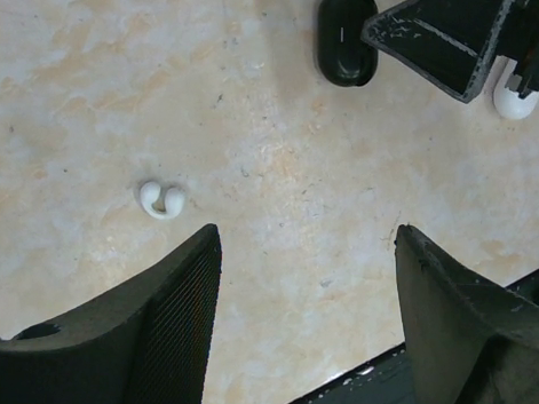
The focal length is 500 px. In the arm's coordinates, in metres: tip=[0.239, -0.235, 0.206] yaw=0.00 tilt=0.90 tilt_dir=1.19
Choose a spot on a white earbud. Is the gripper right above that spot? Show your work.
White earbud: pixel (174, 199)
Where the gripper would land: (183, 188)
Offset right in the image ≈ -0.008 m
Offset up in the image ≈ -0.006 m
Image right, in the arm's axes = (cos(yaw), sin(yaw)) = (cos(0.00), sin(0.00)) = (1.000, 0.000)
Image up, in the arm's axes = (-sin(yaw), cos(yaw)) = (0.000, 1.000)
Move = offset right * image right + offset up * image up = -0.008 * (1.000, 0.000) + (-0.006) * (0.000, 1.000) = (-0.008, -0.006) m
New position = tip + move = (0.239, -0.235) + (-0.008, -0.006) = (0.231, -0.241) m
Distance to move = sqrt((-0.008)^2 + (-0.006)^2) = 0.010 m
Lined up (within 0.02 m)? 0.010 < 0.02, so yes
